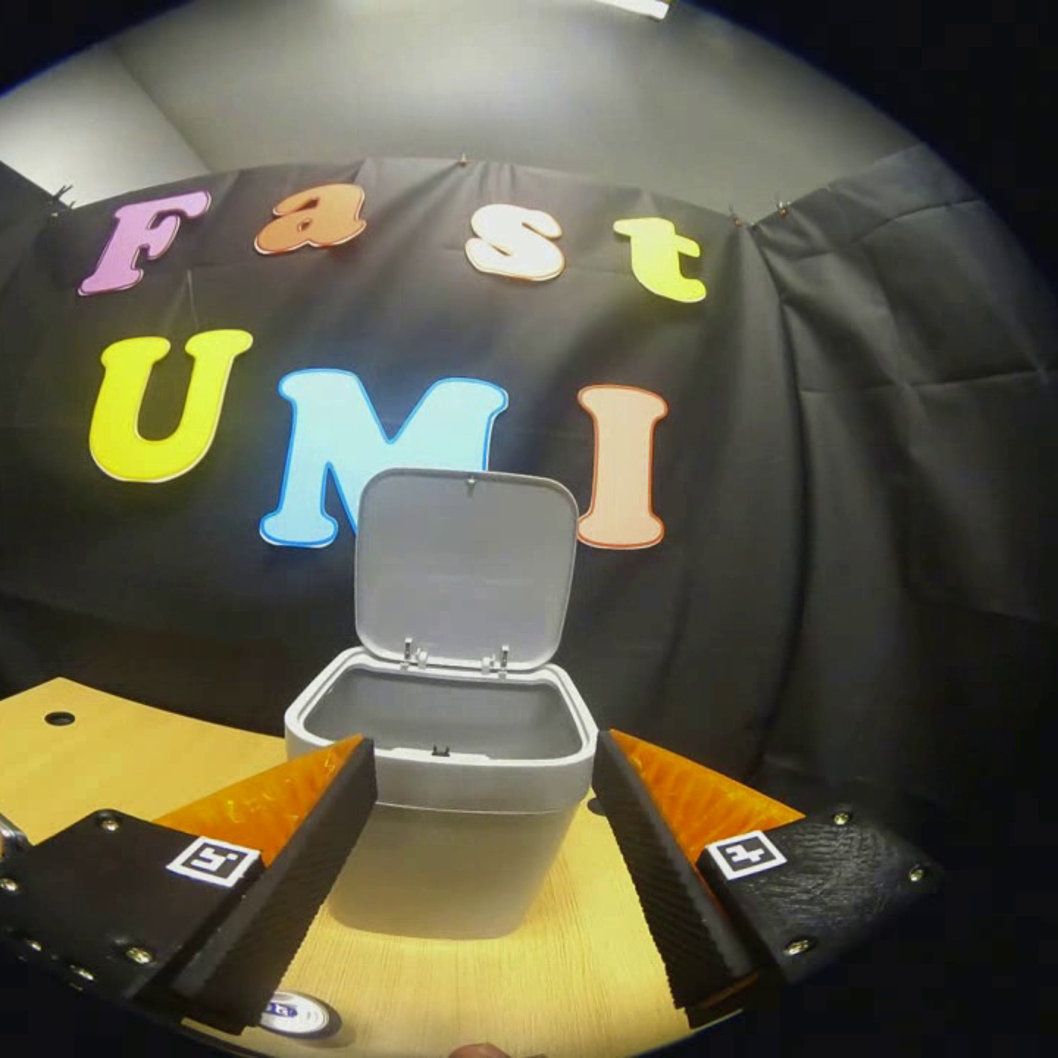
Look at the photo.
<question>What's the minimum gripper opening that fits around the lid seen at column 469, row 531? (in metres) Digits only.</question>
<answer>0.186</answer>
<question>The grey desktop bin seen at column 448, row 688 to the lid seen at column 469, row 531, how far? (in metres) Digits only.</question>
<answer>0.162</answer>
